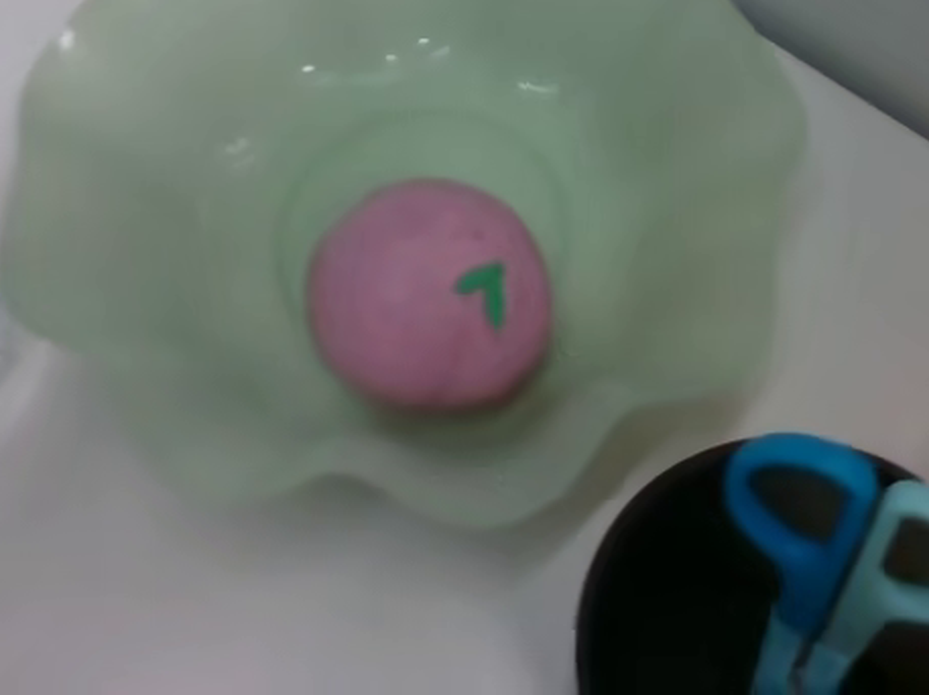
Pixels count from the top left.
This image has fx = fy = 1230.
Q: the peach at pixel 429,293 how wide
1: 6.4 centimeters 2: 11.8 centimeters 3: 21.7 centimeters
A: 1
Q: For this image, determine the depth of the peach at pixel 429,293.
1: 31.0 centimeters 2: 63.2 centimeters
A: 1
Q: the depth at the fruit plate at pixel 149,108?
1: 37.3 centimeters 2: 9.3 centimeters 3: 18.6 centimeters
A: 1
